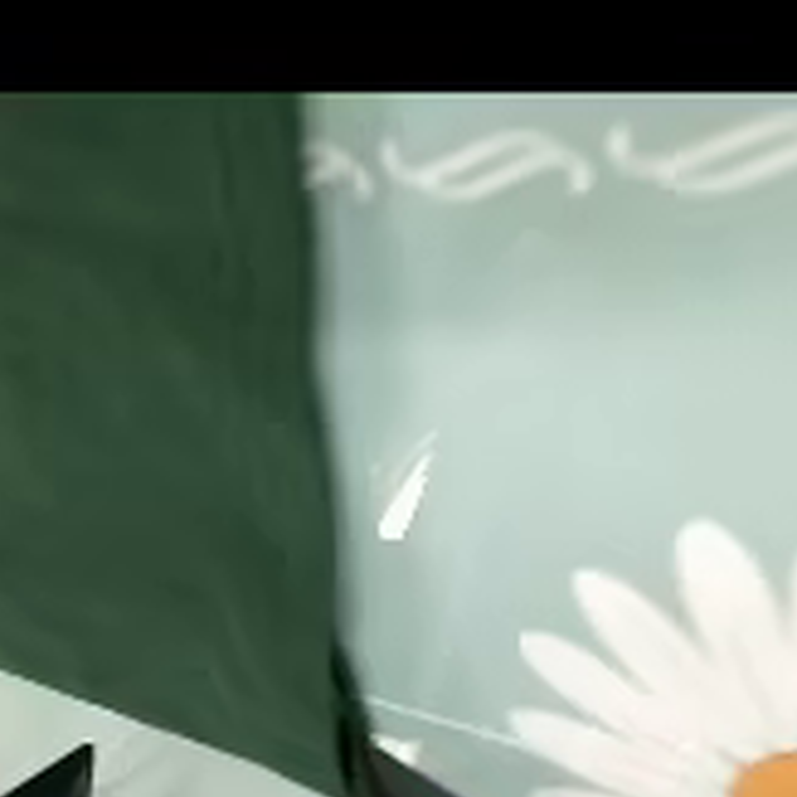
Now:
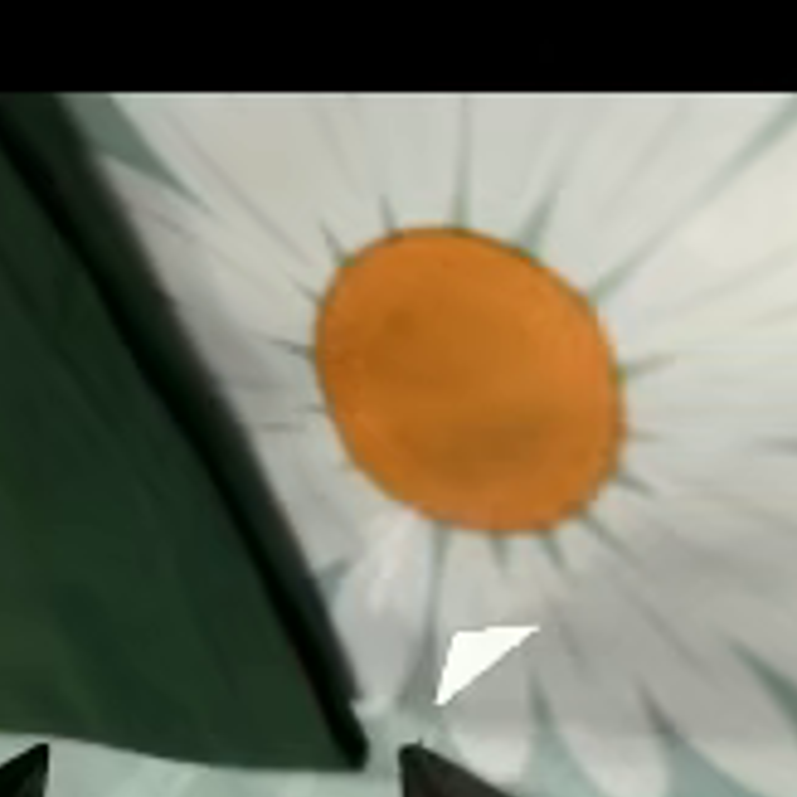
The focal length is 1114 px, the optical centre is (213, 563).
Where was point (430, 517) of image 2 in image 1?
out of view
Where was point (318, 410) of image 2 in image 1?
[710, 787]
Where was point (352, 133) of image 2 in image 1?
out of view
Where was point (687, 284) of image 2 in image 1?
out of view
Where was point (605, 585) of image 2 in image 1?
out of view
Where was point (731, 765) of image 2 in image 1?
out of view
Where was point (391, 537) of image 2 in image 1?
out of view
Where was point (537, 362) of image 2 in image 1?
out of view
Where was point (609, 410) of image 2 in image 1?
out of view
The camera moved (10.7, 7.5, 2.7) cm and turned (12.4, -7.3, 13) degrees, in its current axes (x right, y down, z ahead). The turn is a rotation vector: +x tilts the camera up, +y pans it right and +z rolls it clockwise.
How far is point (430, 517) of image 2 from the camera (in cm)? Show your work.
Same point in image 1: out of view, so can't triangulate
Depth by eye ≈ 14.2 cm
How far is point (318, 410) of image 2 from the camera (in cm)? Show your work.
Same point in image 1: (710, 787)
Lens distortion: small
Without the rotation = (710, 787) rotated by (-12.4, 7.3, -13) degrees = (1003, 923)
Parallax in x = 1003 - 318 = 685 px
Pixels from centre = 1003 - 213 = 790 px
Depth = (focal length · move right - pixels from centre · move ahead) / parallax = (1114 · 10.7 - 790 · 2.7) / 685 = (11919.8 - 2133) / 685 = 9786.8 / 685 = 14.3 cm
